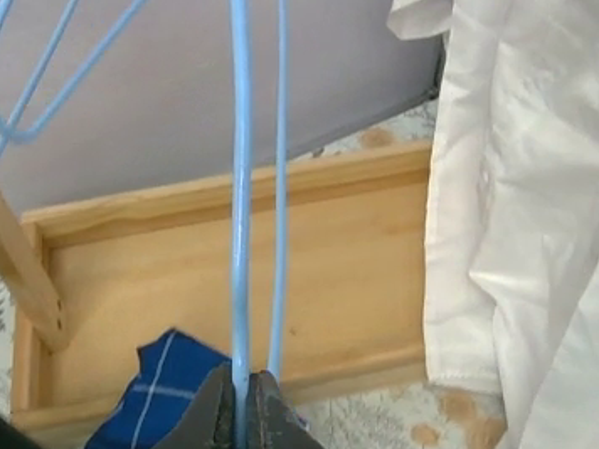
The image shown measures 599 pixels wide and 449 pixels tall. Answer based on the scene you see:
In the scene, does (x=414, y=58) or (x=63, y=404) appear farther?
(x=414, y=58)

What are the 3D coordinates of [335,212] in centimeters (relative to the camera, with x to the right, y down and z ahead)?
(3.6, -1.1, 69.0)

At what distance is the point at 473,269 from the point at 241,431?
19.21 inches

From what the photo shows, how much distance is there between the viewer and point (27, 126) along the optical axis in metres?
0.61

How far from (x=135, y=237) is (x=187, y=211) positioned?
6.2 cm

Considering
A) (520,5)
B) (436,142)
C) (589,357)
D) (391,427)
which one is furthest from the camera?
(436,142)

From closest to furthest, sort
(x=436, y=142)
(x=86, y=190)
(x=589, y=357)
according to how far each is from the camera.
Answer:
1. (x=589, y=357)
2. (x=436, y=142)
3. (x=86, y=190)

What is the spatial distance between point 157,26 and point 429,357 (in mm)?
382

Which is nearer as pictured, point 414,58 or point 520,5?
point 520,5

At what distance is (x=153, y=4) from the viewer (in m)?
0.60

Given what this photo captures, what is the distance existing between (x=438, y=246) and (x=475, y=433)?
16.5 centimetres

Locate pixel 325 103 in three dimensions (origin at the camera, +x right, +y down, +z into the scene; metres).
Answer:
(0.029, -0.139, 0.795)

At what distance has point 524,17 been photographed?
1.592 ft

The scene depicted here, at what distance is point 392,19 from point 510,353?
1.056ft

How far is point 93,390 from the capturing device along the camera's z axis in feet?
1.83

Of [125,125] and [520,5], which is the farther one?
[125,125]

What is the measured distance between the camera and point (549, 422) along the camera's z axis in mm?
412

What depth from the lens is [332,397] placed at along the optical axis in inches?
21.86

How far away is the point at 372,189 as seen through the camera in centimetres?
70.5

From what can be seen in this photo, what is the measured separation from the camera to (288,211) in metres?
0.69

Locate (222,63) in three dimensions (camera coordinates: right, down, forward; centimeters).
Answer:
(-7.8, -16.1, 68.2)

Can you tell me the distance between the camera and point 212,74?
0.69m

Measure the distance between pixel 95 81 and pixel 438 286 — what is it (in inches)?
14.40
